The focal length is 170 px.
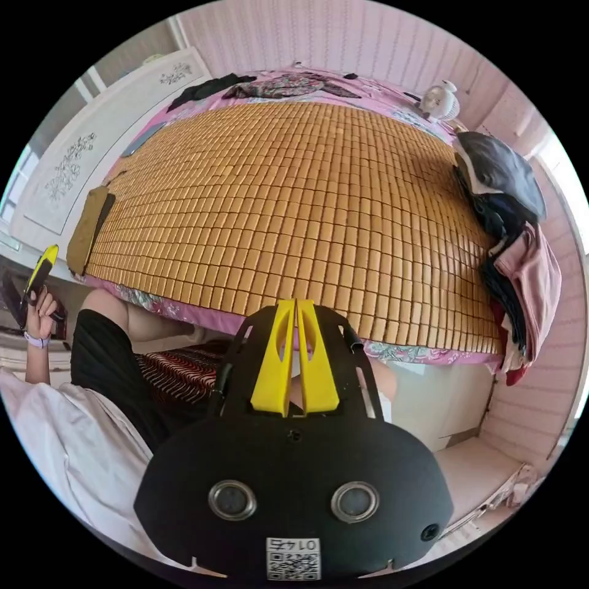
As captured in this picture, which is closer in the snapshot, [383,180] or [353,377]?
[353,377]

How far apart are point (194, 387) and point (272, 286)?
26.9 centimetres

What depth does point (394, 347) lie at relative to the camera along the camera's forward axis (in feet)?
0.86

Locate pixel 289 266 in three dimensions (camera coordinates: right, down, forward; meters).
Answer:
(-0.007, -0.055, 0.281)

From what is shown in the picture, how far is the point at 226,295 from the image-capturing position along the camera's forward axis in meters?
0.28

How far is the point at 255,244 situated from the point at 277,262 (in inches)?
2.12

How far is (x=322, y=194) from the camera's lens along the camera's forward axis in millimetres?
303

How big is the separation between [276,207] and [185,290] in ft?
0.77

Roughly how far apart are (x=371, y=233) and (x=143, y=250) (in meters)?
0.50

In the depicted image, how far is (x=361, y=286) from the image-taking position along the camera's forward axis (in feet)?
0.89

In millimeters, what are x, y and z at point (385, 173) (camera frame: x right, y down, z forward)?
(220, -303, 312)

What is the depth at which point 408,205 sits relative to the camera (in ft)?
0.95

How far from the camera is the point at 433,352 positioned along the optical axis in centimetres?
25.7

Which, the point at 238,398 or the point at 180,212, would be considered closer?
the point at 238,398

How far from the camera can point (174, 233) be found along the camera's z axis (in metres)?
0.30

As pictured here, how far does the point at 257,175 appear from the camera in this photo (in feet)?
1.05

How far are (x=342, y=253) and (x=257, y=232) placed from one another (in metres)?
0.15

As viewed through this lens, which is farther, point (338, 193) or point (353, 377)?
point (338, 193)

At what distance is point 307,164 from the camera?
322 mm

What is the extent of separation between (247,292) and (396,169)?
46.5cm

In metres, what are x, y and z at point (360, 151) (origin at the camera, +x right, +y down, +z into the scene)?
(0.171, -0.381, 0.326)
